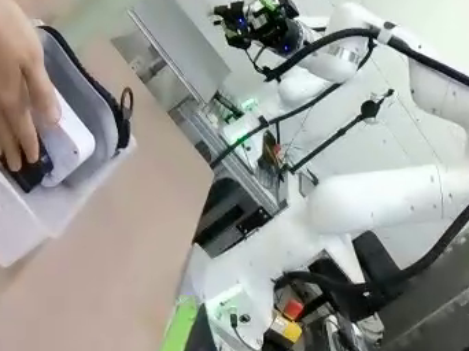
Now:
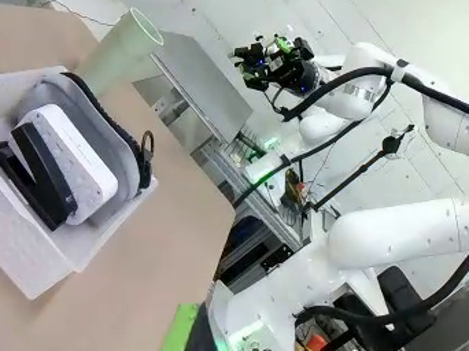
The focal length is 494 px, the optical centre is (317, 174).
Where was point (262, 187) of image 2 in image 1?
[239, 148]
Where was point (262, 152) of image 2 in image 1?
[240, 113]
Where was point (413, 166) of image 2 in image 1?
[391, 131]
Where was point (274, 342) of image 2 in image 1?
[252, 307]
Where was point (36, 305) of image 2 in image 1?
[10, 271]
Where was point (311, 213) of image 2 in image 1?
[288, 175]
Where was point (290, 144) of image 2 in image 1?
[268, 105]
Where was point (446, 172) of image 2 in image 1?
[423, 138]
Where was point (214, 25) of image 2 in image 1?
out of view
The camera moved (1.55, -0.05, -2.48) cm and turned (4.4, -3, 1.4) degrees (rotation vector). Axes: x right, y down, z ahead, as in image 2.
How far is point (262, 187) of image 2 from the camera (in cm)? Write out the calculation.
Same point in image 1: (239, 148)
Lens distortion: small
Corrected for the turn = (239, 148) rotated by (-4.4, 3, -1.4) degrees = (265, 188)
Parallax in x = 265 − 262 = 3 px, too small to triangulate
Depth by eye ≈ 211.1 cm
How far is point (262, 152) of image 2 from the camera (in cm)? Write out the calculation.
Same point in image 1: (240, 113)
Lens distortion: small
Corrected for the turn = (240, 113) rotated by (-4.4, 3, -1.4) degrees = (266, 153)
Parallax in x = 266 − 262 = 4 px, too small to triangulate
Depth by eye ≈ 228.9 cm
